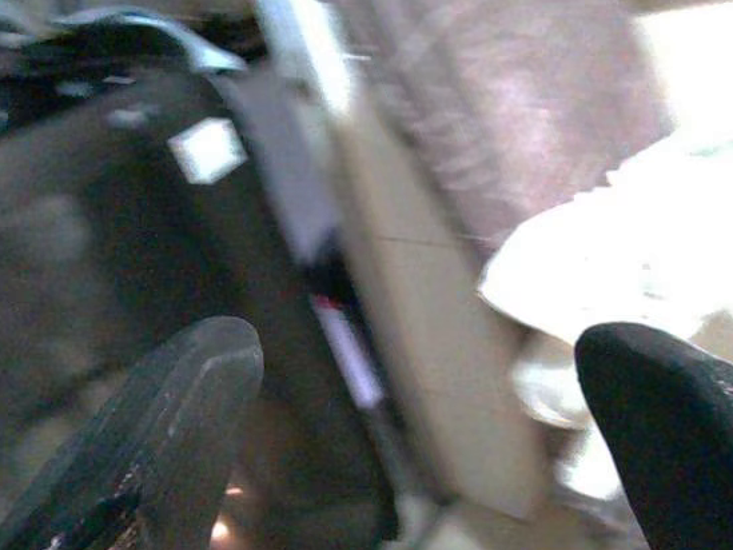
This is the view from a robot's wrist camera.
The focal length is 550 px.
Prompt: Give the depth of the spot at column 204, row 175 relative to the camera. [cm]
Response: 55.5 cm

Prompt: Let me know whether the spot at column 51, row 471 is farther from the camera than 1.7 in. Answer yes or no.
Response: yes

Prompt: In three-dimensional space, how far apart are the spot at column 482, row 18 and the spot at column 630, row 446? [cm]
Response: 38.0 cm

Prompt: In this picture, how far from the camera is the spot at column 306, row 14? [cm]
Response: 56.1 cm

